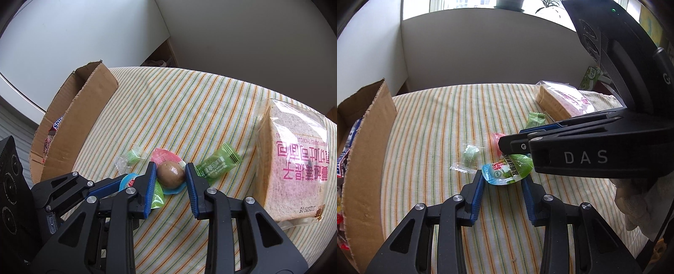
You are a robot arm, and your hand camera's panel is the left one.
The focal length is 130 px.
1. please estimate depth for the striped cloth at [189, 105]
I'd estimate 15.4 cm.
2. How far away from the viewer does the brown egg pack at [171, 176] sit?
Close to 11.1 cm.
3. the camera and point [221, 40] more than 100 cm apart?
Nope.
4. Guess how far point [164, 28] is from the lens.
Estimated at 48.1 cm.
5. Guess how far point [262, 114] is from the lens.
Close to 11.9 cm.
